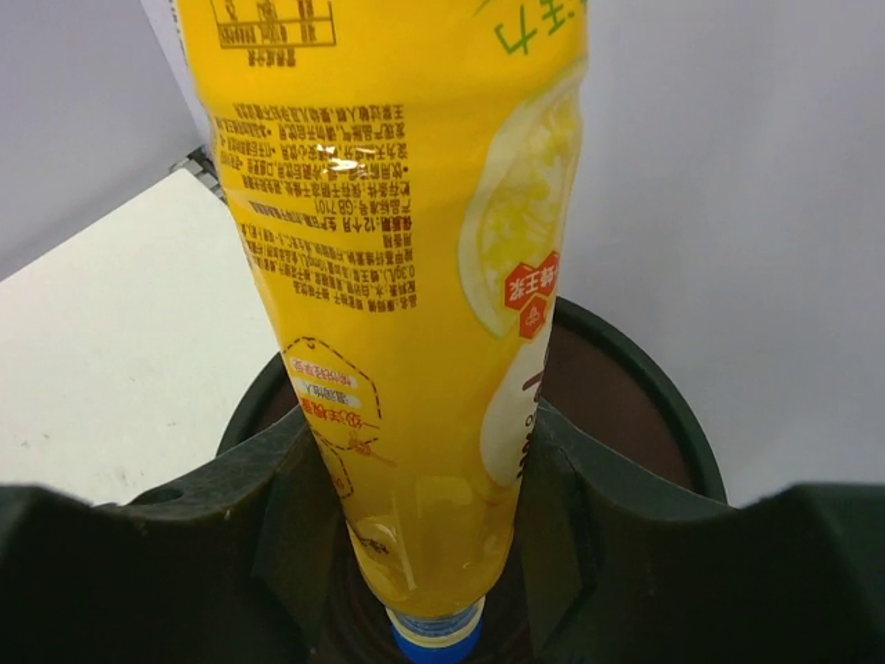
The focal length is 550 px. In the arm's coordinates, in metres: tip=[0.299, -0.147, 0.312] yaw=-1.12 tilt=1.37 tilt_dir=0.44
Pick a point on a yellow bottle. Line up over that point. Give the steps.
Yellow bottle: pixel (397, 137)
Spot straight below the gripper: (428, 398)
Offset right in the image: about -0.003 m
Offset up in the image: about -0.007 m (as if seen from straight overhead; perspective puts the point's pixel above the landing spot)
Image right, in the arm's axes = (cos(yaw), sin(yaw)) = (cos(-1.12), sin(-1.12)) = (0.436, -0.900)
Image up, in the arm's axes = (-sin(yaw), cos(yaw)) = (0.900, 0.436)
Move = offset right * image right + offset up * image up = -0.003 * (0.436, -0.900) + (-0.007) * (0.900, 0.436) = (-0.008, 0.000) m
Goal = tip + move = (0.299, -0.147) + (-0.008, 0.000) = (0.291, -0.147) m
Length of the move = sqrt((-0.008)^2 + 0.000^2) = 0.008 m
Lined up before the move (within 0.02 m)? 0.008 < 0.02, so yes
